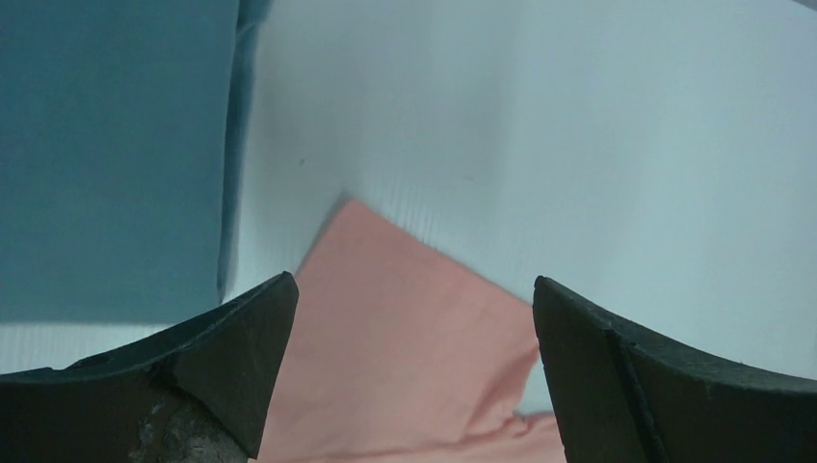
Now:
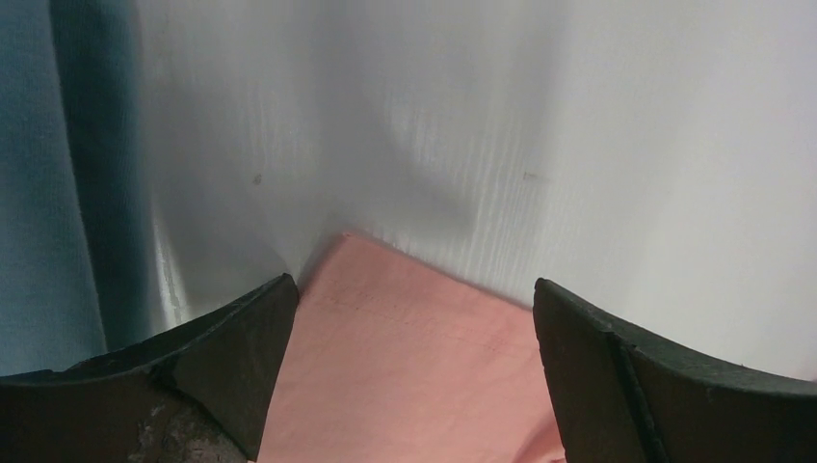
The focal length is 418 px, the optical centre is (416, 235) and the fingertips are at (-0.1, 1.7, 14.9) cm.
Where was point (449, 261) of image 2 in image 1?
[430, 231]
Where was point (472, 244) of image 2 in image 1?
[447, 221]
